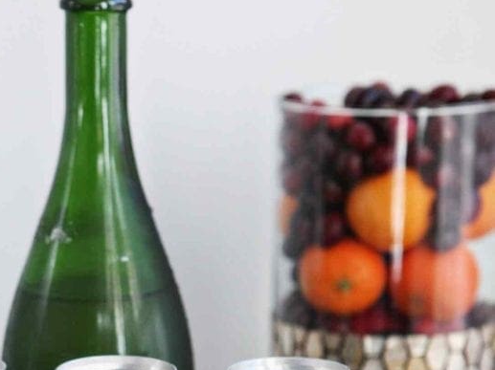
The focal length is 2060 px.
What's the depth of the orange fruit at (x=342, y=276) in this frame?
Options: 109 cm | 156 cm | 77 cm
109 cm
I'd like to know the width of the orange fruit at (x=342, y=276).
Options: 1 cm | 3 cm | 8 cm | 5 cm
5 cm
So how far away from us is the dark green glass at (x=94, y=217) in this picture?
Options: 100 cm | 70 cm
100 cm
